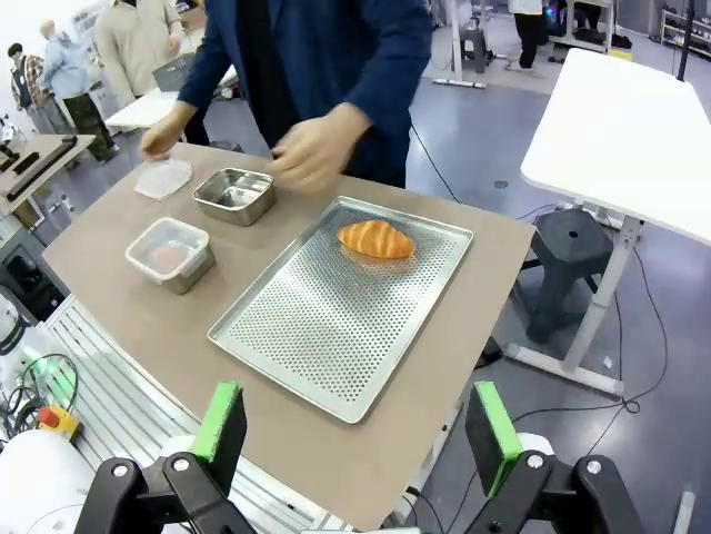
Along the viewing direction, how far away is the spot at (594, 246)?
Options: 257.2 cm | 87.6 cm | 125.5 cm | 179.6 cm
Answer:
125.5 cm
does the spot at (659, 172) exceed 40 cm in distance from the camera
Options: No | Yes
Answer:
Yes
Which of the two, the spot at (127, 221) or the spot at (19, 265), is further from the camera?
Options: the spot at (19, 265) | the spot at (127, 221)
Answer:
the spot at (19, 265)
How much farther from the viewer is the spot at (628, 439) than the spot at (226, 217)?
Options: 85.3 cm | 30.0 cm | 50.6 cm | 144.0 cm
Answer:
30.0 cm
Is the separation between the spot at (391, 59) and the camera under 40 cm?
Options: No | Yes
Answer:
No
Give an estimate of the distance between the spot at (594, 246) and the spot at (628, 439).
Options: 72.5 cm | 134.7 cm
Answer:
72.5 cm
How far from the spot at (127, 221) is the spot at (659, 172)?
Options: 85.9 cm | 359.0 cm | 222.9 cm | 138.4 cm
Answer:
138.4 cm
